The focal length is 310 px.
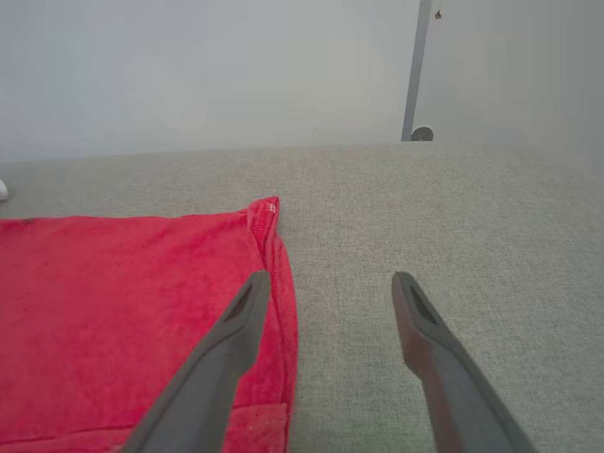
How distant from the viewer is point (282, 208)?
0.262 m

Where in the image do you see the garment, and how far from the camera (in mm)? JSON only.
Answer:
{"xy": [81, 301], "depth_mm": 205}

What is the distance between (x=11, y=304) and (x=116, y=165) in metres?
0.186

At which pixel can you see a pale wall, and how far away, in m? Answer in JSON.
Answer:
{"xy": [175, 63], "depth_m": 0.478}

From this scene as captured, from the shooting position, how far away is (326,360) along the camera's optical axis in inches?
6.59

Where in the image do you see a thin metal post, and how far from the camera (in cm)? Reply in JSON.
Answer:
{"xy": [416, 68], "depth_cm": 47.4}

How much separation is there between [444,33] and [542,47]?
0.525 feet

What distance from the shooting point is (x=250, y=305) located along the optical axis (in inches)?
3.50

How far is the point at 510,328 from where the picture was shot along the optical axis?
171mm

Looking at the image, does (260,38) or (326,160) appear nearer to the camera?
(326,160)

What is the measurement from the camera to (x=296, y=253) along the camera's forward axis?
224mm

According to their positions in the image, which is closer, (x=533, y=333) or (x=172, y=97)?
(x=533, y=333)

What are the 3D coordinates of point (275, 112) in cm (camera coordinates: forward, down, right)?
(52.5, -19.2, -4.5)

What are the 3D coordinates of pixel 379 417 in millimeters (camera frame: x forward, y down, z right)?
(147, 93, 37)

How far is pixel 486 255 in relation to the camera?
209 millimetres

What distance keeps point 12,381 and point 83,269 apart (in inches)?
2.97

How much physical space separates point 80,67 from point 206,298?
0.497 meters

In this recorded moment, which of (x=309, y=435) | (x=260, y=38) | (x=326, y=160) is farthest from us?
(x=260, y=38)

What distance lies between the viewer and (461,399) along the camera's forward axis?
6.1cm

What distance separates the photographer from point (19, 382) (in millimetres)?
173
